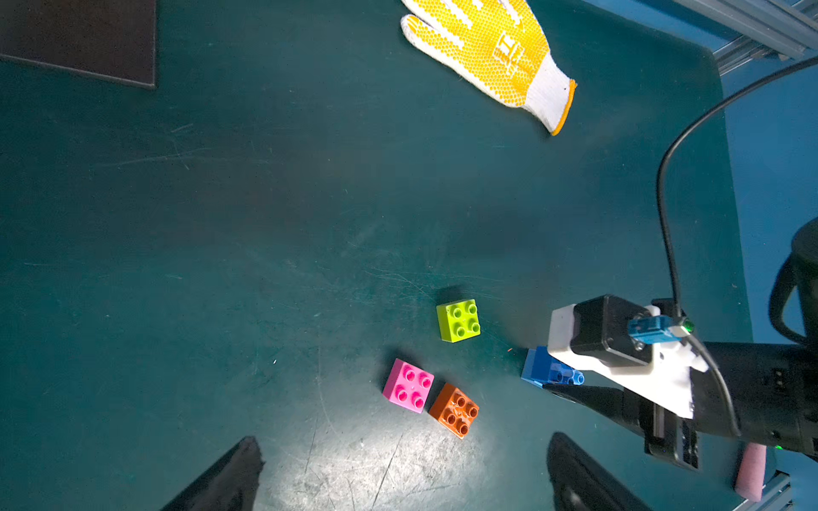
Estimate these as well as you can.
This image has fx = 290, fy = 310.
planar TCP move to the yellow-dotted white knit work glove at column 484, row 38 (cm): right by 8, up by 15
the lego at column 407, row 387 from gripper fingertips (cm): 15
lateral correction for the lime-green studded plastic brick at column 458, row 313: right
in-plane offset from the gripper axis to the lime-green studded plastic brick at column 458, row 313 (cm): right by 5, down by 6
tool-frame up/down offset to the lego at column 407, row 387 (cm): down by 10
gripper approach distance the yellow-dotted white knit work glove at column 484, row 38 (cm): 29
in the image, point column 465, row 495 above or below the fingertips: below
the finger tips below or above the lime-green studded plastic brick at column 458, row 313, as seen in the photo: below
